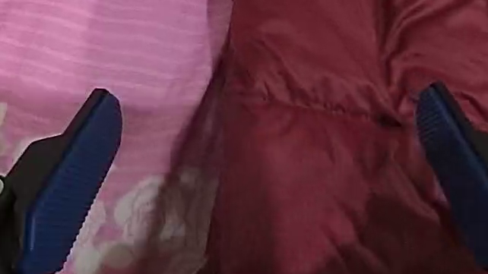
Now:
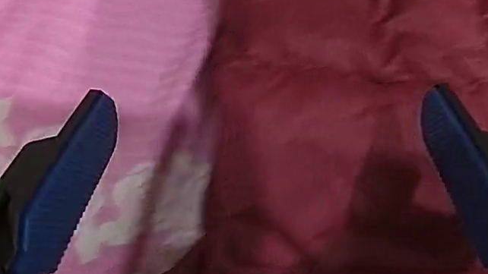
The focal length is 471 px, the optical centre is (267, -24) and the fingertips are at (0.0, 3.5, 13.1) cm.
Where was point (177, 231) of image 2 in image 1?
[184, 253]
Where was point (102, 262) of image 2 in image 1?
out of view
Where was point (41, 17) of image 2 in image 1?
[38, 16]
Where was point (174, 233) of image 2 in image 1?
[180, 254]
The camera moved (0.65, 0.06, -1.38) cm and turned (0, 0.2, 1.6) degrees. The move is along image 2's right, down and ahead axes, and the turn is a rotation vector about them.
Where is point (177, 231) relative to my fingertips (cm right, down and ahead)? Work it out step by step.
Match in image 1: (184, 253)
Lens distortion: too large to triangulate
Depth by eye: about 14.2 cm
Right of the camera: about -3.1 cm
Down from the camera: about 8.7 cm
Offset = (right, down, depth) - fingertips = (-3.1, 8.7, 14.2) - (0.0, 3.5, 13.1) = (-3.1, 5.2, 1.1) cm
Is that point where the fingertips would close? no
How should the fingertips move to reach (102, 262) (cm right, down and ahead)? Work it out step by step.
Match in image 1: out of view, so can't triangulate
Depth by eye: about 13.1 cm
Right of the camera: about -5.6 cm
Down from the camera: about 9.7 cm
Offset = (right, down, depth) - fingertips = (-5.6, 9.7, 13.1) - (0.0, 3.5, 13.1) = (-5.6, 6.2, 0.0) cm
Is that point where the fingertips would close? no
